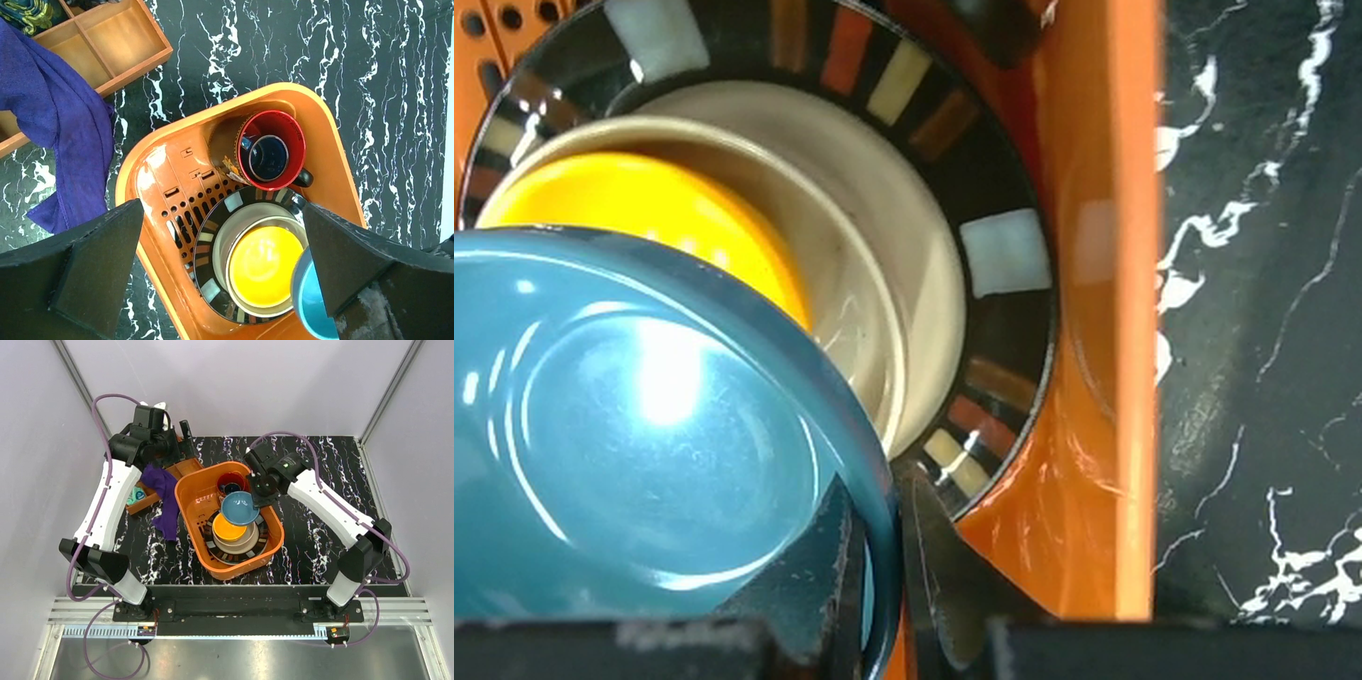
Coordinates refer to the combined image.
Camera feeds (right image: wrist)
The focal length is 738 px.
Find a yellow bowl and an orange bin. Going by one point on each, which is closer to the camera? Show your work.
Yellow bowl: at (646, 220), depth ≈ 20.7 cm
Orange bin: at (1104, 220), depth ≈ 16.2 cm
Depths: 16.2 < 20.7
Answer: orange bin
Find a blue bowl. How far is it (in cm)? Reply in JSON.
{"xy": [570, 447], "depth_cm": 16.3}
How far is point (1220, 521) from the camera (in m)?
0.368
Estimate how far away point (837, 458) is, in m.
0.117
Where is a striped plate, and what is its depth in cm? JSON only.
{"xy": [739, 23], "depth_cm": 23.2}
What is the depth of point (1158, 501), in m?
0.368
